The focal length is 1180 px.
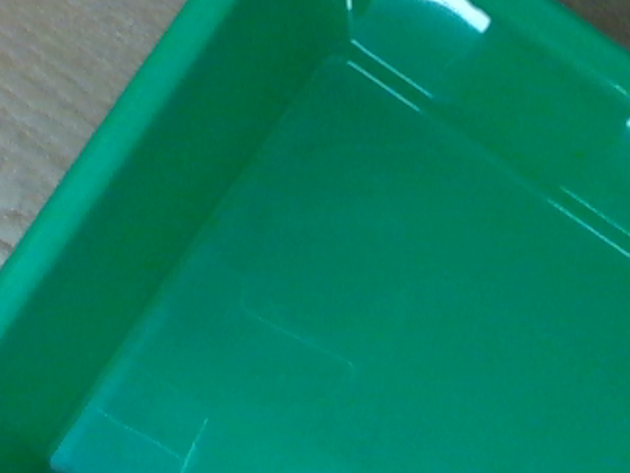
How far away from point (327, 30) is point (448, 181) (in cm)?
7.6

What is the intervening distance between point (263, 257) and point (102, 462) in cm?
10.4

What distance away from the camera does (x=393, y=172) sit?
45.8 centimetres

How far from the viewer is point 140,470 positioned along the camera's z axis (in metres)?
0.466

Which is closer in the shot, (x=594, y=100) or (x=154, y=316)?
(x=594, y=100)

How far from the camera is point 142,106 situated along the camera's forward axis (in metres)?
0.320

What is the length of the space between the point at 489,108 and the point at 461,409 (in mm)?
119

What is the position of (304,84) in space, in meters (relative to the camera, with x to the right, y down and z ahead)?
(-0.004, -0.058, 0.455)

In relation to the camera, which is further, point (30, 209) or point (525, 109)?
point (30, 209)

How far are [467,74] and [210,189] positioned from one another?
4.03 inches

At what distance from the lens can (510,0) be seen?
32.6 centimetres

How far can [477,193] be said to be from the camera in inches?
18.02

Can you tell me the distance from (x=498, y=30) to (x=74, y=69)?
186mm

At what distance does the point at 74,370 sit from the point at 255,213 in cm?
9.3

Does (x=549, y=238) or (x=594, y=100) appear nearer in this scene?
(x=594, y=100)

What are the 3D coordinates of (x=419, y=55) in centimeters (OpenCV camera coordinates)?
(3.6, -6.2, 41.4)

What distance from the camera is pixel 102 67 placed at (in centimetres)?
45.8

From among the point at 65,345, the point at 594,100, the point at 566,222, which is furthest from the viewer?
the point at 566,222

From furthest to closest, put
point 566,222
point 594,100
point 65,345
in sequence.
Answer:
point 566,222 > point 65,345 > point 594,100

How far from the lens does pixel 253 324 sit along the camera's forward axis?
0.463 m

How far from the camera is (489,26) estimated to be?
0.342 meters

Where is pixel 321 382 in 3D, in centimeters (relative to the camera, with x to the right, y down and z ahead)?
(0.3, 5.7, 46.4)

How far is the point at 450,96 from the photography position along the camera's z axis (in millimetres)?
440
